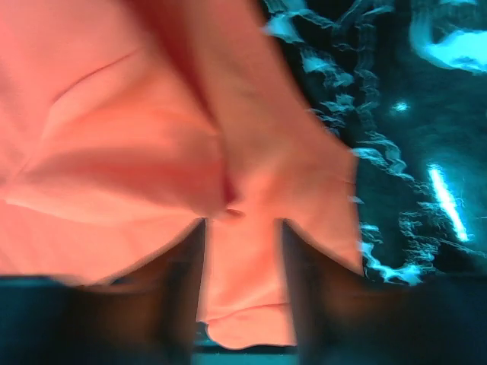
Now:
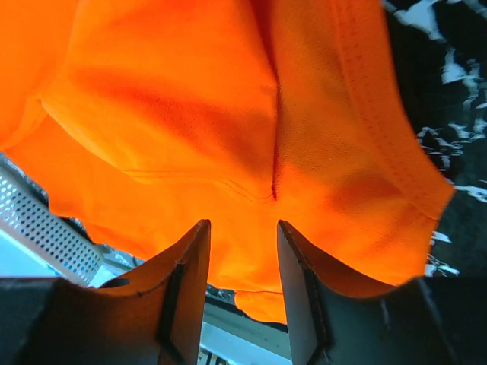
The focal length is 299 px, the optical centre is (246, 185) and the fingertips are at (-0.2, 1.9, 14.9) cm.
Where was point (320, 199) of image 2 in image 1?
[261, 195]
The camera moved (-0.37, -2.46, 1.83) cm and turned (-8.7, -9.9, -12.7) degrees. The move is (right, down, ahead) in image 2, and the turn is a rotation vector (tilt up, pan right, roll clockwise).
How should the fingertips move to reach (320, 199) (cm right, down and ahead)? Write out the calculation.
In image 1: (261, 195)
Lens distortion: small
Corrected for the turn = (261, 195) rotated by (8.7, 9.9, 12.7) degrees = (316, 158)
Parallax in y = 158 - 199 = -41 px
Pixels from centre = 158 - 185 = -27 px
Depth = (focal length * move down - pixels from centre * move ahead) / parallax = (299 * (-2.46) - (-27) * 1.83) / (-41) = (-735.54 - (-49.41)) / (-41) = -686.13 / (-41) = 16.7 cm
Right of the camera = (x - centre x) * depth / focal length = (320 - 246) * 16.7 / 299 = 4.1 cm
Down from the camera = (y - centre y) * depth / focal length = (199 - 185) * 16.7 / 299 = 0.8 cm
Offset = (right, down, depth) - fingertips = (4.1, 0.8, 16.7) - (-0.2, 1.9, 14.9) = (4.3, -1.1, 1.8) cm
Would closing now pinch that exact spot? no
